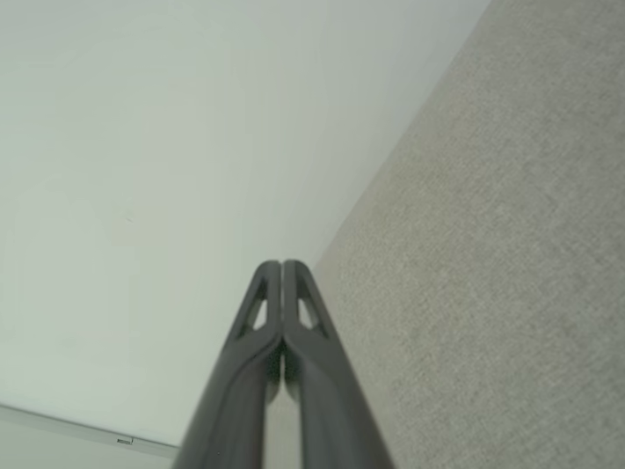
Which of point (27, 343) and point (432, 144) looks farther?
point (27, 343)

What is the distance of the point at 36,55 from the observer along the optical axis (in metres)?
0.554

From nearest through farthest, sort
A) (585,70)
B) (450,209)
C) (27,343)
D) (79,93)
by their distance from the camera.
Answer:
(585,70) < (450,209) < (79,93) < (27,343)

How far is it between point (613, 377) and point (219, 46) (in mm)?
553

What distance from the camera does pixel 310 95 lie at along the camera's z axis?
1.990 feet

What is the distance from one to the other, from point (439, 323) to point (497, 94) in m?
0.151

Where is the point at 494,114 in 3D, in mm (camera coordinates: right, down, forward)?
(112, -74, 278)

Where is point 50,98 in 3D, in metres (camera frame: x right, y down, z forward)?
(-0.369, -0.194, 0.585)

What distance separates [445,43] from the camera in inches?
22.90

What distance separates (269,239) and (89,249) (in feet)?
1.042

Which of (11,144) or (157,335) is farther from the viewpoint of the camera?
(157,335)

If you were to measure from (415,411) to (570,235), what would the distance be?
11.8cm

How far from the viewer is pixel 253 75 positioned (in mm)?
587

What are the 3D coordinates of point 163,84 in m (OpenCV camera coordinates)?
(-0.204, -0.208, 0.586)

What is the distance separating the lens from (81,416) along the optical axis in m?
0.999

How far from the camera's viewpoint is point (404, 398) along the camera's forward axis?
249 mm

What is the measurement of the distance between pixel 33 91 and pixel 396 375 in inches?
24.16

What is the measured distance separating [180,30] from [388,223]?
398mm

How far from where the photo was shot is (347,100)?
61.4 cm

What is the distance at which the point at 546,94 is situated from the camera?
0.243 meters

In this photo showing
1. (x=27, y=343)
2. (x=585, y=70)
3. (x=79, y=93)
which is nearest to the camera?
(x=585, y=70)

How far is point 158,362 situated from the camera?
89.3cm

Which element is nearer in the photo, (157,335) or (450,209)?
(450,209)
